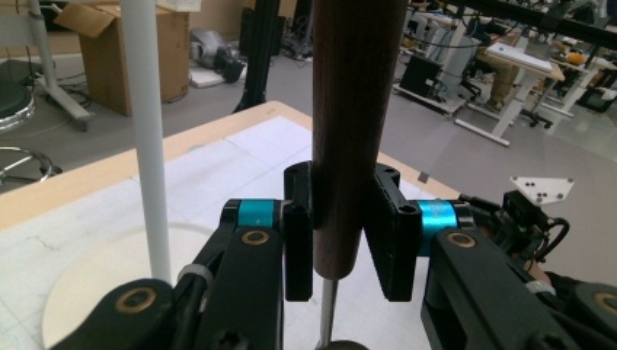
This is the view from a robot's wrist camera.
greater camera distance (the pole at pixel [149, 139], the surface at [28, 315]): The surface at [28, 315]
greater camera distance (the surface at [443, 54], the surface at [70, 44]): The surface at [443, 54]
greater camera distance (the surface at [197, 69], the surface at [130, 137]): The surface at [197, 69]
greater camera distance (the surface at [472, 95], the surface at [437, 102]): The surface at [472, 95]
